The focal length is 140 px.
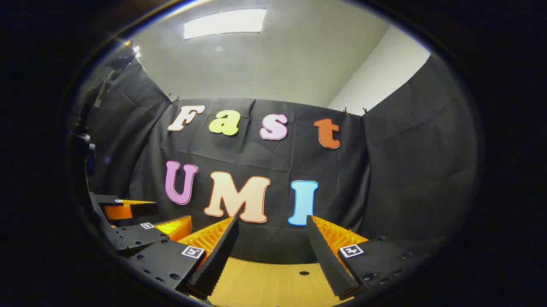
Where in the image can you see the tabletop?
(265, 284)

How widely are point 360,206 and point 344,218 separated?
0.147 m

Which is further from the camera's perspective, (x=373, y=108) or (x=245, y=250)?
(x=373, y=108)

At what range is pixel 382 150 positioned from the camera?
0.721 meters

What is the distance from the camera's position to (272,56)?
5.614 ft

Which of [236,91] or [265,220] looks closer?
[265,220]

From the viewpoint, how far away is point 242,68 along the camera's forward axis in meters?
1.989

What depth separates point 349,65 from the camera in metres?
1.603

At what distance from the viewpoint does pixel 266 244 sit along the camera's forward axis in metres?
0.613

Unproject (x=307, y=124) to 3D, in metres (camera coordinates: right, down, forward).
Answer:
(0.250, -0.281, 0.986)

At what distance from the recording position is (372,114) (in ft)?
2.873

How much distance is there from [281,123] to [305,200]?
0.634 m

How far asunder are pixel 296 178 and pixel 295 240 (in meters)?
0.431

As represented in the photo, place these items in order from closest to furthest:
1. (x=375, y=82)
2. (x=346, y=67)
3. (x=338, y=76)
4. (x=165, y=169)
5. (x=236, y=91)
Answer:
1. (x=165, y=169)
2. (x=375, y=82)
3. (x=346, y=67)
4. (x=338, y=76)
5. (x=236, y=91)

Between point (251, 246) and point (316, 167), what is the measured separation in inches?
26.73

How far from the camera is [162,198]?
65.1 centimetres

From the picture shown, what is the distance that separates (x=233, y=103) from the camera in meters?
1.080

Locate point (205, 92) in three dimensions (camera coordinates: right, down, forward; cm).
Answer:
(-161.6, -172.2, 259.1)
